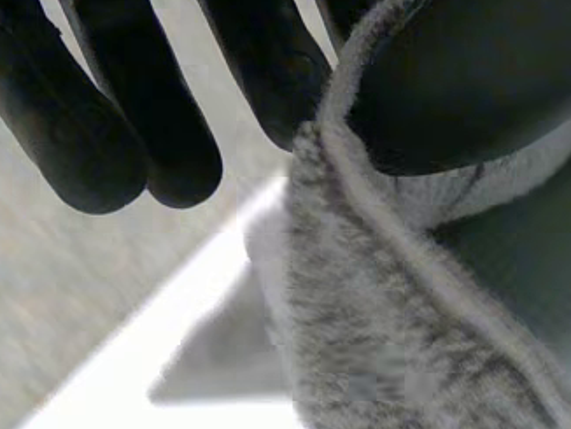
Query: Compared with the spot at (102, 421), is the spot at (95, 288) farther from the camera? (yes/no)
Result: yes
Query: What's the depth of the spot at (114, 391) in this frame, in centimetres?
Result: around 47.4 cm
Query: Quick one: depth of the spot at (0, 142), in centimetres?
Result: around 54.4 cm
Query: Distance between the spot at (114, 391) and the spot at (172, 309) please
Report lengths in centimetres.
Result: around 8.5 cm
Query: Straight-line distance, the spot at (102, 421) to the spot at (0, 142), in centimetres?
Result: around 23.9 cm
Query: Tell me the distance from the viewpoint to the spot at (98, 344). Report lengths in centimetres.
Result: around 58.4 cm
